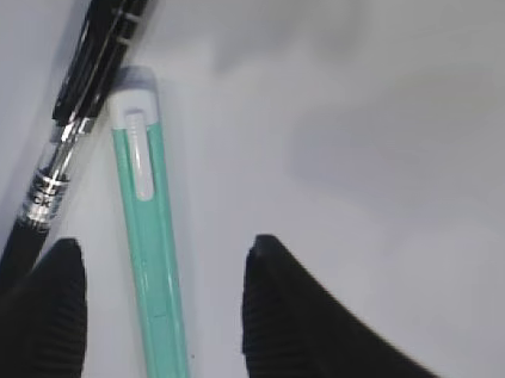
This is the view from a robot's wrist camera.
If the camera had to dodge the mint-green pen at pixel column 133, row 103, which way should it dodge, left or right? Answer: right
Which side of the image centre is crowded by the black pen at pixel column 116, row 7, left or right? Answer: left
